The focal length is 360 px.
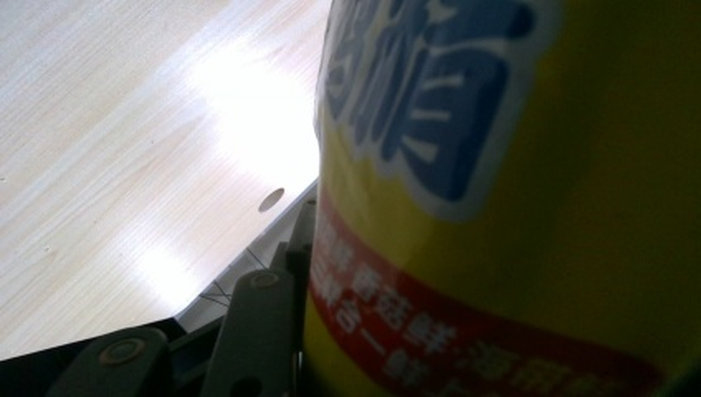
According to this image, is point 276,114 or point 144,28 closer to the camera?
point 144,28

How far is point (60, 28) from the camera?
17.1 cm

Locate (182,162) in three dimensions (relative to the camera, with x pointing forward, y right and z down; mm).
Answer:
(321, -150, -32)

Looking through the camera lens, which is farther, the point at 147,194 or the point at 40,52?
the point at 147,194

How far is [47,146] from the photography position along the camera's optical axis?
216 millimetres

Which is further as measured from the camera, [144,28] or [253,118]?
[253,118]

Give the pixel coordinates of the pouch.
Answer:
(511, 205)

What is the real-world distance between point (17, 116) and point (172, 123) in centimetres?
9.6

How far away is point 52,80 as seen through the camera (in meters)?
0.187

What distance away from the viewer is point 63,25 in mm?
171

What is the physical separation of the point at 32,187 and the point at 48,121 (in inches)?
2.30

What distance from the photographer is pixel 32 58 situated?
0.174m

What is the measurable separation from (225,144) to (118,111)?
4.73 inches

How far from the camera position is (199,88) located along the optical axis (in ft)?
0.874

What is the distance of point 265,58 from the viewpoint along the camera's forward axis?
0.291m

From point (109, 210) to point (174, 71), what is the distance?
0.141m

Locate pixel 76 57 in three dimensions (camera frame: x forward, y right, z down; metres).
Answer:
(0.186, -0.143, -0.074)

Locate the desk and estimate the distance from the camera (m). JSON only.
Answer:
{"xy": [124, 149], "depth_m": 0.263}

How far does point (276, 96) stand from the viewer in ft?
1.141
